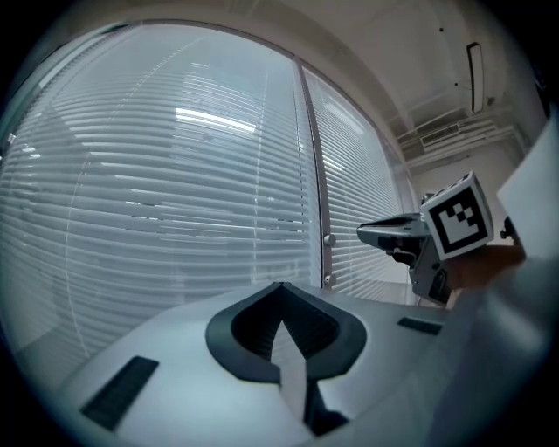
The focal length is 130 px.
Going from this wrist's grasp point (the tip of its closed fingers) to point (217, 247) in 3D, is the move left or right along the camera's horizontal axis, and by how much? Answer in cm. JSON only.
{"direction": "left", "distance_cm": 11.2}

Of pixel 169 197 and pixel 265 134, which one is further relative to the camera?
pixel 265 134

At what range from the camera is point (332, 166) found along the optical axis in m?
0.407

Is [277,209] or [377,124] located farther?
[377,124]

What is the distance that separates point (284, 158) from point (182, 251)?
28.9cm

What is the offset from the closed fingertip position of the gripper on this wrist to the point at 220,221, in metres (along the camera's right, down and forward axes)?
(-0.111, -0.055, 0.105)

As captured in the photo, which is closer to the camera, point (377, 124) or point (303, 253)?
point (303, 253)

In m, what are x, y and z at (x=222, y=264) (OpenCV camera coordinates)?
(-0.098, 0.072, 0.205)

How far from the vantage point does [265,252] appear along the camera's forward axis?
0.816 feet

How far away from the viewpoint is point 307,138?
1.176 feet

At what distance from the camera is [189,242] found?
7.19 inches

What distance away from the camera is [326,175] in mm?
381

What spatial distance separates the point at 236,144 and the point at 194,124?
0.099m

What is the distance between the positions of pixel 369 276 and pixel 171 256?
61.7 cm

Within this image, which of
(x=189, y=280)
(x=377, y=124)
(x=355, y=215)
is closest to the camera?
(x=189, y=280)

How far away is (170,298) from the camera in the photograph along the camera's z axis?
0.499 feet

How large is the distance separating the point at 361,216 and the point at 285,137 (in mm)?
387

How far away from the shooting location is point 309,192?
1.071 feet

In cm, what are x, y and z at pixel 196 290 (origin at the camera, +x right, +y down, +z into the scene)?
(-13.3, 10.9, 17.6)

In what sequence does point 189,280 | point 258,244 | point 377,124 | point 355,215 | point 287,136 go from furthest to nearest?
point 377,124 > point 355,215 > point 287,136 > point 258,244 > point 189,280

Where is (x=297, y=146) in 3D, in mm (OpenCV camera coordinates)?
(47, -211, 334)

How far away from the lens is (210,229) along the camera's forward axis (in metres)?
0.204

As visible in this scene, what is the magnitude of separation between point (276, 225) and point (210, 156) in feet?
0.612

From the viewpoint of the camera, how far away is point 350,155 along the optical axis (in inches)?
19.85

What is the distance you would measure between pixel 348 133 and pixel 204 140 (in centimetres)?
68.7

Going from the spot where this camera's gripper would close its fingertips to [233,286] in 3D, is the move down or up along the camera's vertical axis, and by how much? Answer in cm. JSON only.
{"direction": "down", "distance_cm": 5.9}

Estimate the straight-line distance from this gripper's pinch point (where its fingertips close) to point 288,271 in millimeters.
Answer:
166
